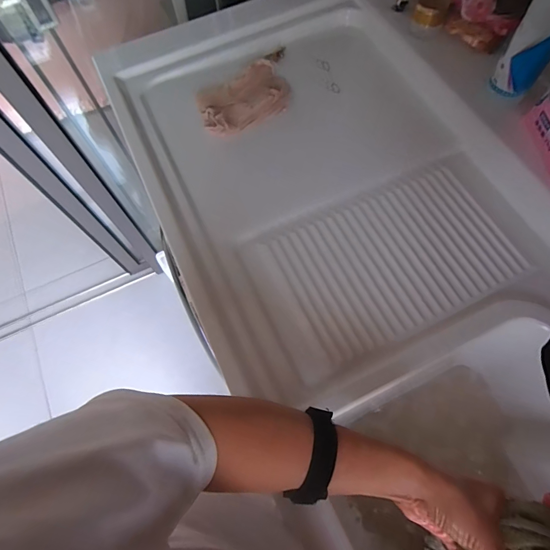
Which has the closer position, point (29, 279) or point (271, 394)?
point (271, 394)

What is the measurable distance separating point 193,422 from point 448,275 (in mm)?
400

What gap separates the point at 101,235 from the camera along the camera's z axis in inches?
47.59

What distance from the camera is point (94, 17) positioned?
4.765 feet

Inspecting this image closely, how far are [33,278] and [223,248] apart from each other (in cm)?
156.9

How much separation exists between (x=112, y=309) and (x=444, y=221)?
123.4 centimetres

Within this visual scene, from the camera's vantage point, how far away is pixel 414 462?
0.972ft

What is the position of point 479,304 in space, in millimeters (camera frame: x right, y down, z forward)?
(269, 39, 473)

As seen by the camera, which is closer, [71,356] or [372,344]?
[372,344]

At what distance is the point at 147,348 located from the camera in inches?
53.38

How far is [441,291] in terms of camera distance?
0.485 meters

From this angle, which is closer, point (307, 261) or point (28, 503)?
point (28, 503)

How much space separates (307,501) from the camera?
11.41 inches

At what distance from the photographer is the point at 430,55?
0.644 m

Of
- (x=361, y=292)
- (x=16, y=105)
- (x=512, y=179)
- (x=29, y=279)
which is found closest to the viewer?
(x=361, y=292)

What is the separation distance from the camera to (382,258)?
50.7 centimetres

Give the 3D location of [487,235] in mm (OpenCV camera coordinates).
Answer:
(307, -57, 521)

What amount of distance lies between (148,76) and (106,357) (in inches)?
40.87

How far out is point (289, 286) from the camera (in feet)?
1.612

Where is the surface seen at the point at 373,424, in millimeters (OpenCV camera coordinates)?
(159, 240, 579)

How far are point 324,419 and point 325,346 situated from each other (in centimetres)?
15.0

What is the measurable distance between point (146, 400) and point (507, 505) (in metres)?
0.305

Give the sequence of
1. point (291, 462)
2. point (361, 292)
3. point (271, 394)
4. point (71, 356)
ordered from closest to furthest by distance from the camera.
point (291, 462)
point (271, 394)
point (361, 292)
point (71, 356)
